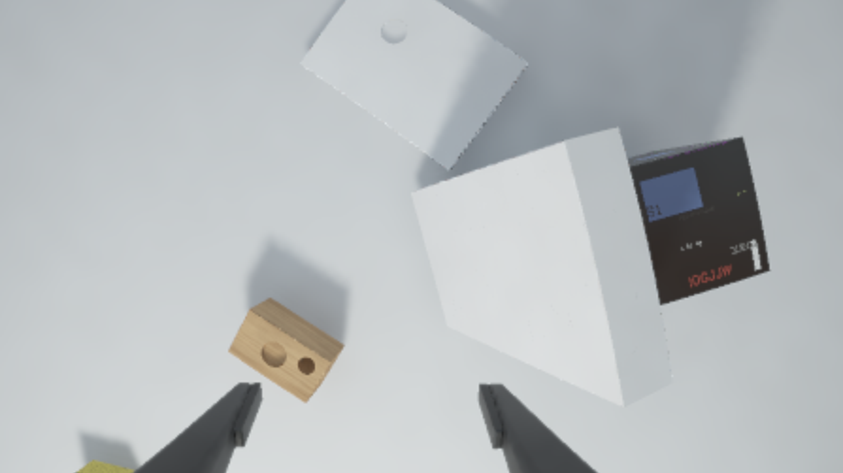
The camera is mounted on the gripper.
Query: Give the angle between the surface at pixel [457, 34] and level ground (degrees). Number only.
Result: 0
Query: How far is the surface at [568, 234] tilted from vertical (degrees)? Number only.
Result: 22
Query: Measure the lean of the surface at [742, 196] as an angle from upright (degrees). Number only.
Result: 90
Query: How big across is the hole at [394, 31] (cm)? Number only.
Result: 2
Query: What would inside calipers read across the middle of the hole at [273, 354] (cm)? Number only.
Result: 2
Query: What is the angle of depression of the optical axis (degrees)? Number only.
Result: 82
